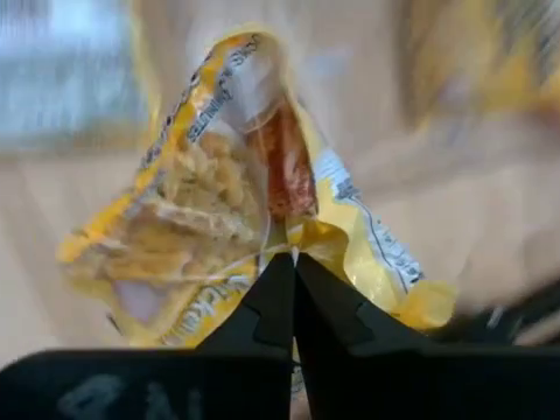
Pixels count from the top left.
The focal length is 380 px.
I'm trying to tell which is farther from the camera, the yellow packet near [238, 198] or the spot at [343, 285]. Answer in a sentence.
Of the pair the yellow packet near [238, 198] and the spot at [343, 285], the one farther out is the yellow packet near [238, 198].
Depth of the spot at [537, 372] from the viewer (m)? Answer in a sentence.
Along the camera's viewing axis, the spot at [537, 372] is 0.035 metres out.
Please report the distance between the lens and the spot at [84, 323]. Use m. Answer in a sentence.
From the viewpoint of this photo, the spot at [84, 323] is 0.278 metres away.
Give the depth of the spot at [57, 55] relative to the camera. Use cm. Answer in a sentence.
Looking through the camera, the spot at [57, 55] is about 22.3 centimetres away.
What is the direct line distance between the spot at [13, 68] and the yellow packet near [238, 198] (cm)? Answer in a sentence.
A string stretched from the spot at [13, 68] to the yellow packet near [238, 198] would measure 19.6 centimetres.
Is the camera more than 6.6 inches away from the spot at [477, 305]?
yes
